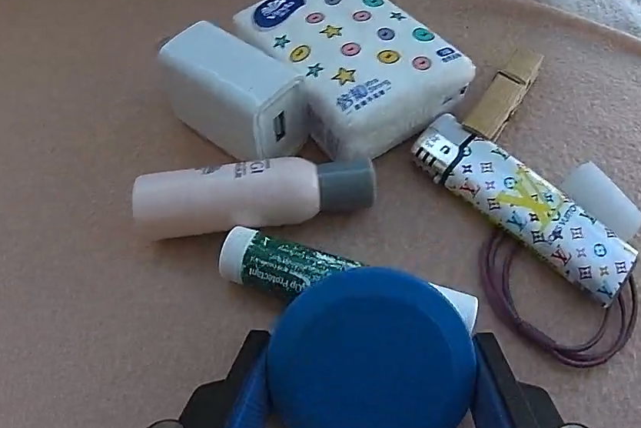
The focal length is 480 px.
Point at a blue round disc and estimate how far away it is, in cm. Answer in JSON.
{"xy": [371, 366], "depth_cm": 10.3}
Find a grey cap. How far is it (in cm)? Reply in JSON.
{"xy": [347, 187], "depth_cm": 14.2}
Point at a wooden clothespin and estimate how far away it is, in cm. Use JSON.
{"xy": [509, 92], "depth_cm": 17.6}
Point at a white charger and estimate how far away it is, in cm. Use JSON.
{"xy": [229, 88], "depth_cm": 13.6}
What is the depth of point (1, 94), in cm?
17.2
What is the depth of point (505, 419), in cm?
8.4
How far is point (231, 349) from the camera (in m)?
0.127
